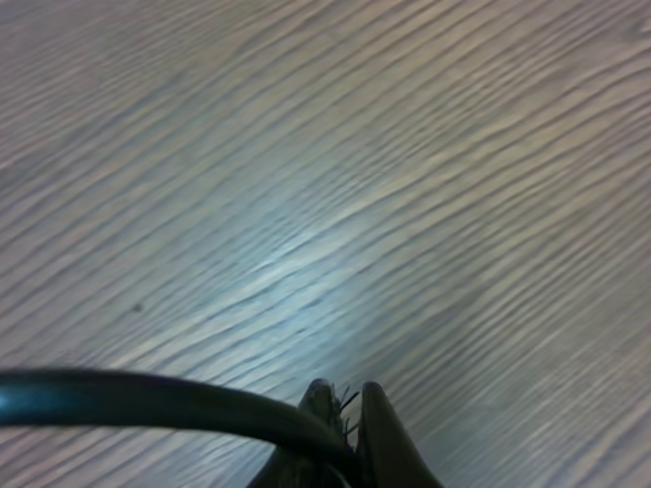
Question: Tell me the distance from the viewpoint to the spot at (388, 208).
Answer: Depth: 23.3 cm.

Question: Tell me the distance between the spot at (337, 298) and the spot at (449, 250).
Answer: Roughly 6.4 cm in a straight line.

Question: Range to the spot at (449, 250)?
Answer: Close to 22.7 cm.

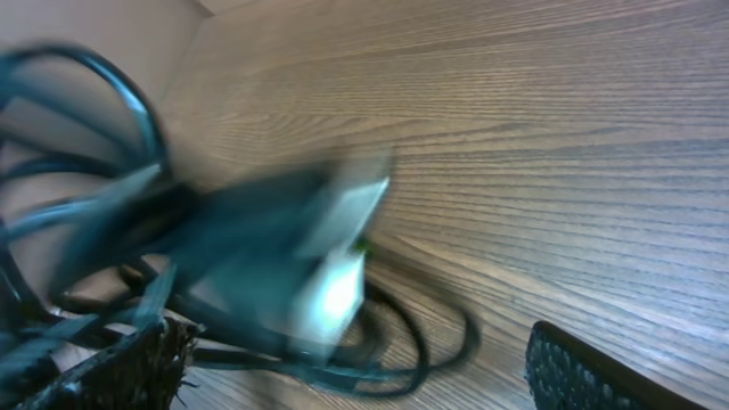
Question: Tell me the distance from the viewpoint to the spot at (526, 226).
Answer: Depth: 27.7 cm.

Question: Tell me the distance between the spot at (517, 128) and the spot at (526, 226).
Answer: Roughly 8.7 cm in a straight line.

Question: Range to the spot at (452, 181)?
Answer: Close to 32.8 cm.

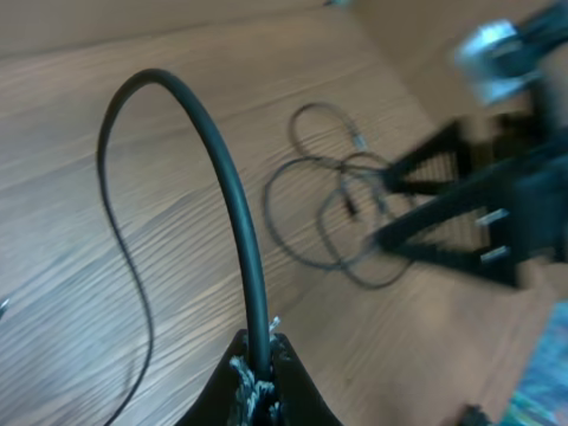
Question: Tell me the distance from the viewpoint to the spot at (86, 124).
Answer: Depth: 47.7 cm.

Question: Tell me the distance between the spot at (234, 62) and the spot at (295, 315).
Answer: Roughly 42.8 cm in a straight line.

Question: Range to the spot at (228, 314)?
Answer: Close to 47.1 cm.

